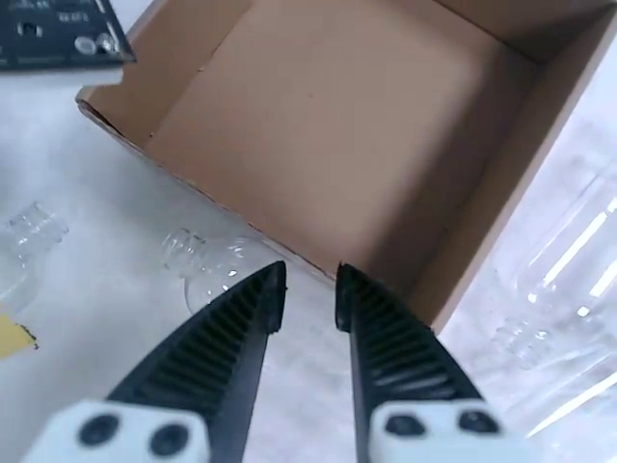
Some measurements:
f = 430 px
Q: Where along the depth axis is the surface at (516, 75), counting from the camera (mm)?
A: Around 234 millimetres
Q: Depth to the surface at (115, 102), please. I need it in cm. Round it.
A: Around 18 centimetres
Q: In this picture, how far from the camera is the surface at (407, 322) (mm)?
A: Around 110 millimetres
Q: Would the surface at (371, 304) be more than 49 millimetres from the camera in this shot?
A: Yep
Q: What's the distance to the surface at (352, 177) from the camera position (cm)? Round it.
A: Around 22 centimetres
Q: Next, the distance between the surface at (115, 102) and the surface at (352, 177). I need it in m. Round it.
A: Around 0.11 metres
